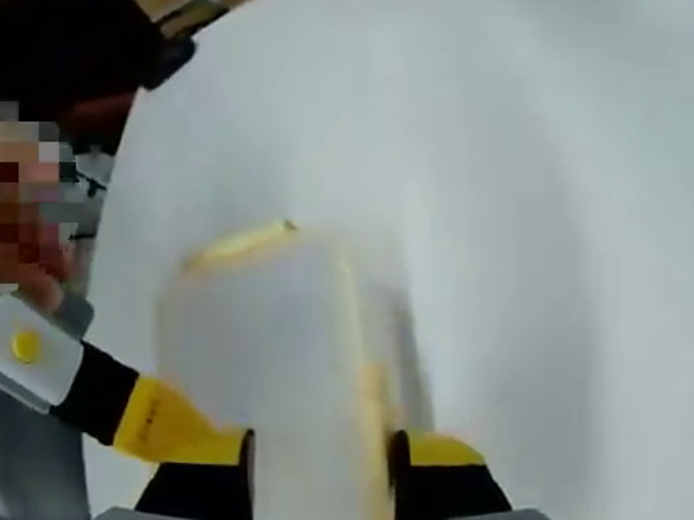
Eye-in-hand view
So is the point at (522, 297) further from the camera than 7 centimeters, would you say? Yes or no?
Yes.

So is the point at (407, 98) further from the camera than 10 centimeters, would you say? Yes or no?
Yes.

So is the point at (470, 223) further from the camera than 36 centimeters, would you say? Yes or no?
No.

So is the point at (333, 61) further from the camera than 58 centimeters, would you say? Yes or no?
No.

So is the point at (607, 311) further from the camera than 8 centimeters, would you say? Yes or no?
Yes.

So is the point at (380, 144) further from the camera than 10 centimeters, would you say? Yes or no?
Yes.

